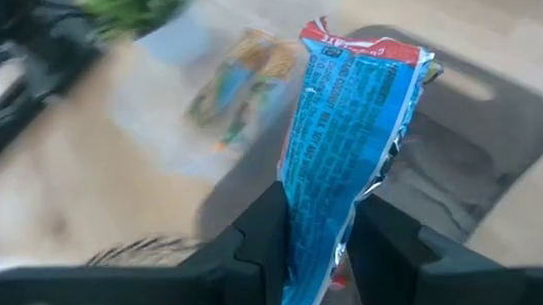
Question: Which is the more distant of the blue-wrapped granola bar near (351, 117) and the spot at (200, 121)?
Answer: The spot at (200, 121).

Question: Does the spot at (272, 275) or the spot at (308, 294) sit farther from the camera?
Answer: The spot at (308, 294).

Question: Of the spot at (337, 164) and the spot at (135, 3), which lies nearer to the camera?
Answer: The spot at (337, 164).

Question: Which one is more distant from the lens: the spot at (530, 126) or the wrapper near (310, 199)?
Answer: The spot at (530, 126).

Question: How far away does the spot at (330, 146) sit from the point where this was shot? Roughly is fine.
Answer: ~94 millimeters.

